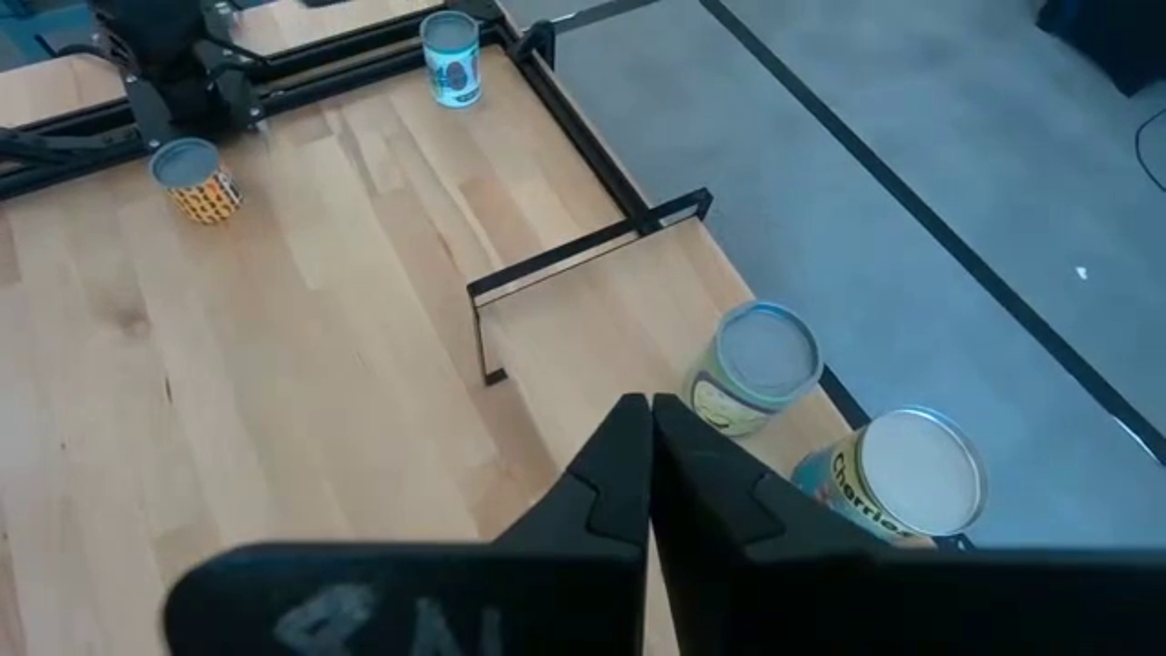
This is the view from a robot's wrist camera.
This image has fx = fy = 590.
Q: If a caption for this image read 'the lid at (917,456) is on the left, the small cylindrical can at (188,170) is on the right', would the caption contain an error?
A: Yes
Q: For which would a laser rangefinder at the camera measure a longer light flight time: the small cylindrical can at (188,170) or the lid at (917,456)?
A: The small cylindrical can
Q: Should a planner that only sees the right half of the picture be able to grasp the lid at (917,456)?
A: Yes
Q: Comparing closeness to the camera, which of these claims is a mistake: the small cylindrical can at (188,170) is nearer or the lid at (917,456) is nearer?
A: The small cylindrical can is nearer
Q: Suppose the arm on whichever side of the frame is closer handles the small cylindrical can at (188,170). Is that the left-side arm?
A: Yes
